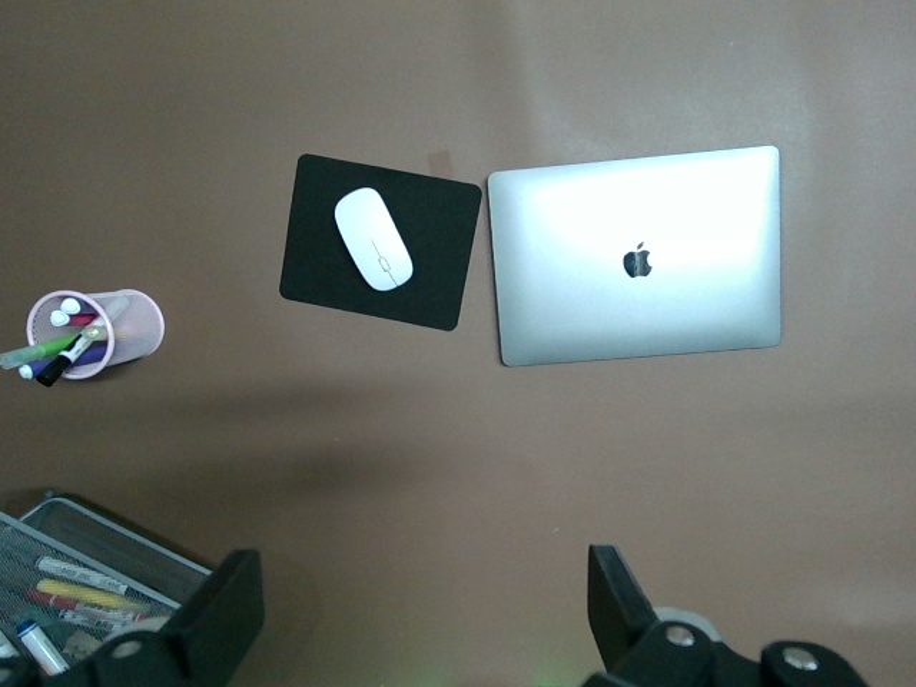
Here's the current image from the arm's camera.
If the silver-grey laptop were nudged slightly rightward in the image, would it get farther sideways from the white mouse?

yes

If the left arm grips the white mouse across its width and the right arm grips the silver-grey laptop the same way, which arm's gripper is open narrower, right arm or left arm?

left arm

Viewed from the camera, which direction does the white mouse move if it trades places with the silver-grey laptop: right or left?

right

